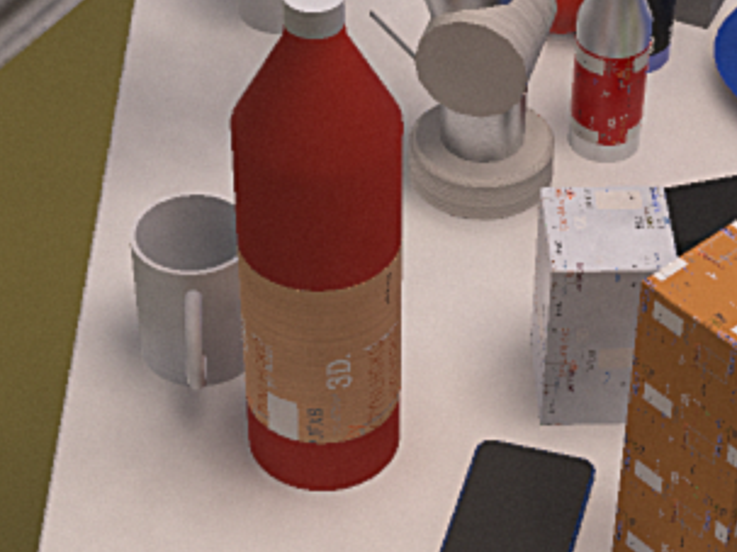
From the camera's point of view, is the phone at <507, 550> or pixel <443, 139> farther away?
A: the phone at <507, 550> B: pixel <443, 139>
B: pixel <443, 139>

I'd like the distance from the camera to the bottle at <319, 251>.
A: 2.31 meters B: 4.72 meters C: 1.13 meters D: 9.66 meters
C: 1.13 meters

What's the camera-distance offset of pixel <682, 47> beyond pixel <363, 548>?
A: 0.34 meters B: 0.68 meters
A: 0.34 meters

